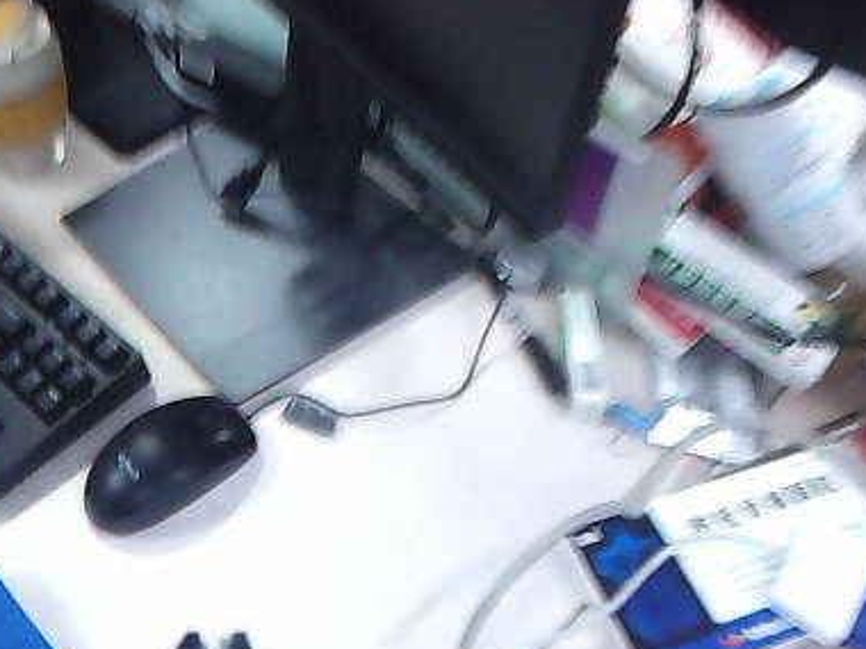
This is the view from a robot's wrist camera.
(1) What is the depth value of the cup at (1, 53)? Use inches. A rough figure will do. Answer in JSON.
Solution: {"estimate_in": 29}
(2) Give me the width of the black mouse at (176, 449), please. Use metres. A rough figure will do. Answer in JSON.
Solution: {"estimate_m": 0.06}
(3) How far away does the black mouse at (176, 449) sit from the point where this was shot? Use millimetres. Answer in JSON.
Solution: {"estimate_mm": 621}
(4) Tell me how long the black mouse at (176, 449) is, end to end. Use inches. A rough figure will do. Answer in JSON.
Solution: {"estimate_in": 4}
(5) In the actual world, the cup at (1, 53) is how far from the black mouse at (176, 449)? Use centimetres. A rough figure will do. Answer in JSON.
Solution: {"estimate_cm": 31}
